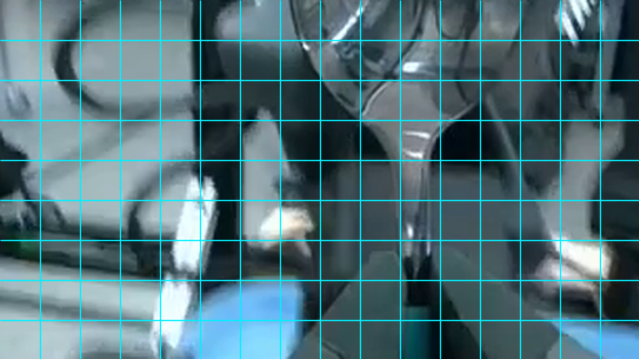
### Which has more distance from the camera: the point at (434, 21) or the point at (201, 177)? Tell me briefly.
The point at (201, 177).

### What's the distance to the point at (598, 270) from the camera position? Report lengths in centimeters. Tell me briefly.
Maybe 59.1 cm.

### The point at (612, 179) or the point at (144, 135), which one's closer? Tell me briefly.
That would be the point at (612, 179).

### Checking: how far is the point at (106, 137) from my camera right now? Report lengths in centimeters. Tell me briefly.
It's 328.9 cm away.

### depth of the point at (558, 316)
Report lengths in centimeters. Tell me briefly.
Close to 55.7 cm.

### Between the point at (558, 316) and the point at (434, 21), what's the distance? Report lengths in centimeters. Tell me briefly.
roughly 48.7 cm

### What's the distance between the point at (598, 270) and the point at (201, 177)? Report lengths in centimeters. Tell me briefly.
The distance is about 36.0 cm.

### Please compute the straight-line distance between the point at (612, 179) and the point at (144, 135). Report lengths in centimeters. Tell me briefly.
roughly 302.8 cm

